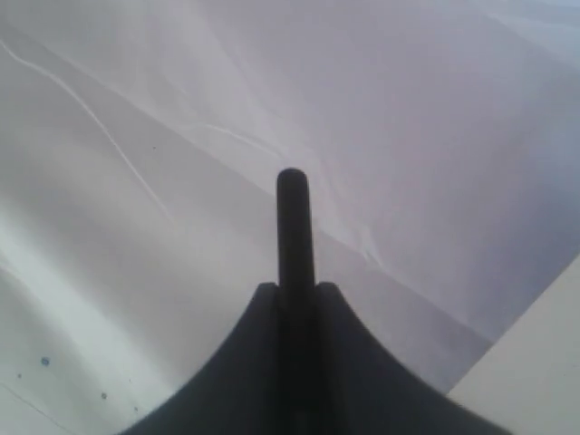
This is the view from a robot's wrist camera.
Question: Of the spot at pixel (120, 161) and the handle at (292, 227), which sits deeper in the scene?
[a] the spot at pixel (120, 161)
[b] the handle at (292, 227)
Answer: [a]

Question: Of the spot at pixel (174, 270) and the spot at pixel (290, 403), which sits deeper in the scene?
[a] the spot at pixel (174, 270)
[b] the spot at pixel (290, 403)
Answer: [a]

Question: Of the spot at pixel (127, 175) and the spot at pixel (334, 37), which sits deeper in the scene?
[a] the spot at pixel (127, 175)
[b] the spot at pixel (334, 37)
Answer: [a]

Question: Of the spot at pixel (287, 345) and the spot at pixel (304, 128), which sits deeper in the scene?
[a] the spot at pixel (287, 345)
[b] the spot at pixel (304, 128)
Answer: [b]

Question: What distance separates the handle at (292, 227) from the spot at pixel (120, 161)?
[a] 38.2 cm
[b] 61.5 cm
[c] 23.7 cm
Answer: [a]

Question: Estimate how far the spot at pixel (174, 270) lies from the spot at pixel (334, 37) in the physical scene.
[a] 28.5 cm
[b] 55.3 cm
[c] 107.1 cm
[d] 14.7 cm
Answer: [a]

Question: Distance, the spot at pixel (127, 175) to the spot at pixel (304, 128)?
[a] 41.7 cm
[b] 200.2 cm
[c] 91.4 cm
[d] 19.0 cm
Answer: [d]

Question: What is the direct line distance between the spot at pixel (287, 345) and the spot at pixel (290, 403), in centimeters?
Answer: 1.2 cm

